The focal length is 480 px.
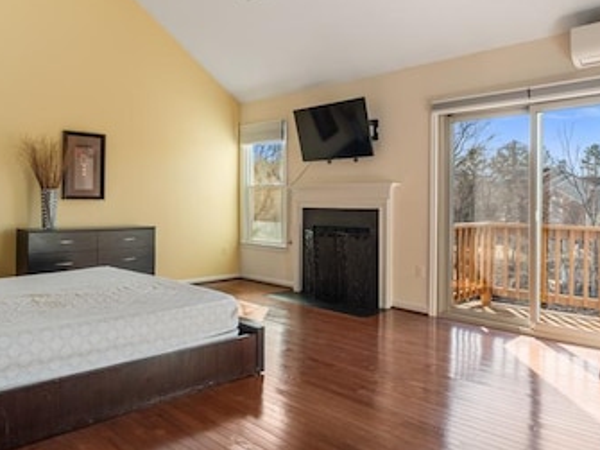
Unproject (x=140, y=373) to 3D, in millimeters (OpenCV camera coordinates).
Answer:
(-847, 789, 2665)

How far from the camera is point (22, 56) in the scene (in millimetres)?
5020

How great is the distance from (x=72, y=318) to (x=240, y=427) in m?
1.03

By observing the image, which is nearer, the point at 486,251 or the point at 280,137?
the point at 486,251

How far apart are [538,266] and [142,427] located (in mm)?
3332

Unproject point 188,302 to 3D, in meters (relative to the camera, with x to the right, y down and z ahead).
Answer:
(-0.67, 0.46, 2.98)

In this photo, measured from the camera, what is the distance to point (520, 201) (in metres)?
4.34

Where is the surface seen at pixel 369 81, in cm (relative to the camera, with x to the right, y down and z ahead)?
(79, -161, 527)

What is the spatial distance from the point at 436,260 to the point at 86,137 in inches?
159

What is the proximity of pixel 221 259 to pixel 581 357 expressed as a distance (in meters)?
4.59

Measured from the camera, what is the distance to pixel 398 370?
327cm

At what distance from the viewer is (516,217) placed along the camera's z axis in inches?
172

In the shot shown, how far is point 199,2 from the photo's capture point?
5229 mm

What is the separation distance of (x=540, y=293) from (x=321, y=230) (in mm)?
2486

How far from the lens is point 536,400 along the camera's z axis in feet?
9.00

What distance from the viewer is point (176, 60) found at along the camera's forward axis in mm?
6154

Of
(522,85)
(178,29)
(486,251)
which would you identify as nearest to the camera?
(522,85)

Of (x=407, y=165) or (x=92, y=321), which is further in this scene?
(x=407, y=165)

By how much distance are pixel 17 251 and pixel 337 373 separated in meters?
3.70

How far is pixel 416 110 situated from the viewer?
191 inches

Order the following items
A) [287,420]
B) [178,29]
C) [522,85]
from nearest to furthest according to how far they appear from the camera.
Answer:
1. [287,420]
2. [522,85]
3. [178,29]

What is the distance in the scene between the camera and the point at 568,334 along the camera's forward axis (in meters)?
3.89
